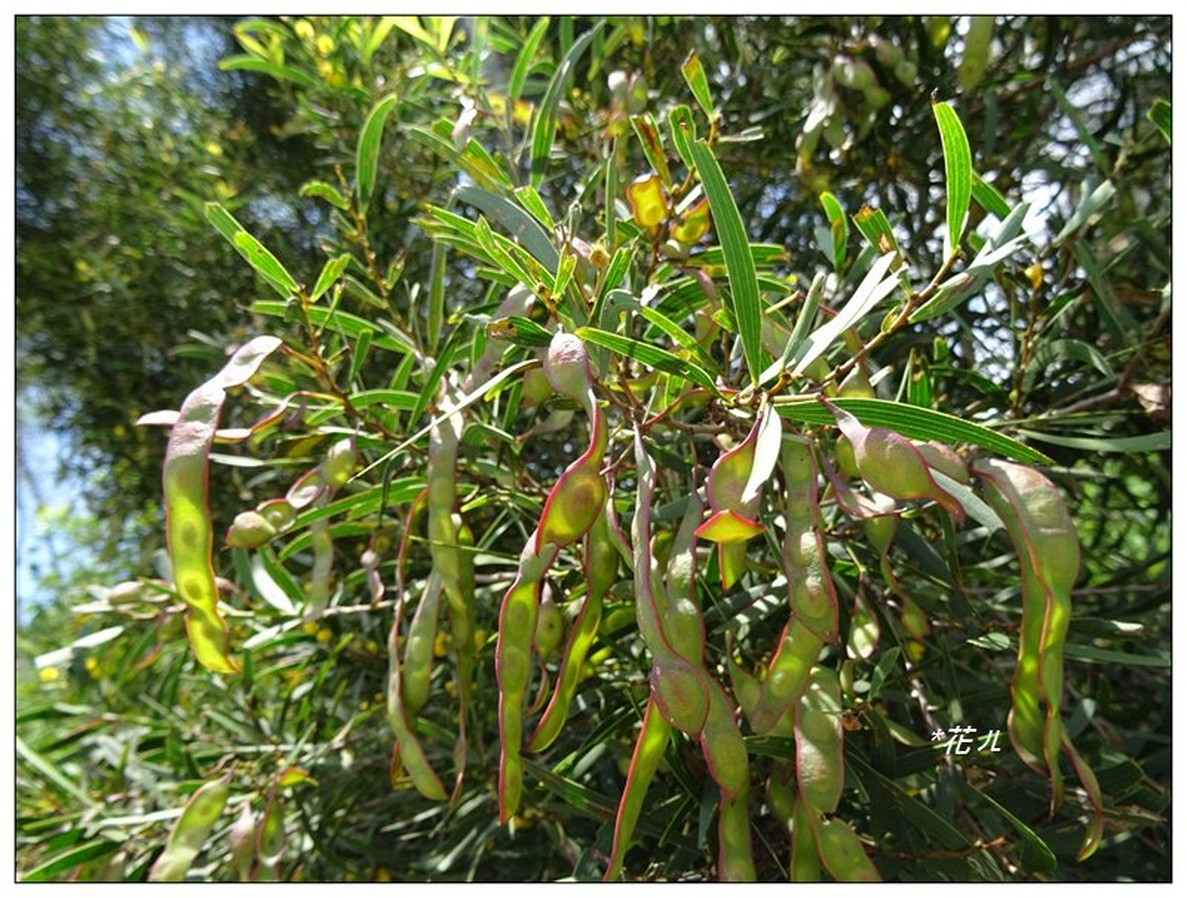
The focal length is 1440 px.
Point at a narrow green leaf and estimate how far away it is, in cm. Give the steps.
Position in the image: (913, 425)
Edges: (776, 398), (1049, 460)
Span in the image = sqrt((1049 - 776)^2 + (460 - 398)^2) = 280 px
True span: about 6.1 cm
Distance from the camera = focal length * true span / span in the image = 1440 * 6.1 / 280 = 31.4 cm
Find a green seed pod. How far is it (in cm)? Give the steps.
Position in the image: (192, 830)
Edges: (159, 880), (229, 771)
Span in the image = sqrt((229 - 159)^2 + (880 - 771)^2) = 130 px
True span: about 4.0 cm
Distance from the camera = focal length * true span / span in the image = 1440 * 4.0 / 130 = 44.3 cm
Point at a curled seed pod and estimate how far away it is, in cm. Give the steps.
Position in the image: (1042, 622)
Edges: (1018, 465), (1080, 857)
Span in the image = sqrt((1080 - 1018)^2 + (857 - 465)^2) = 397 px
True span: about 8.3 cm
Distance from the camera = focal length * true span / span in the image = 1440 * 8.3 / 397 = 30.1 cm
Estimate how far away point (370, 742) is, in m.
0.54
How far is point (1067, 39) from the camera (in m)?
0.56
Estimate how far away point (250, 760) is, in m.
0.54
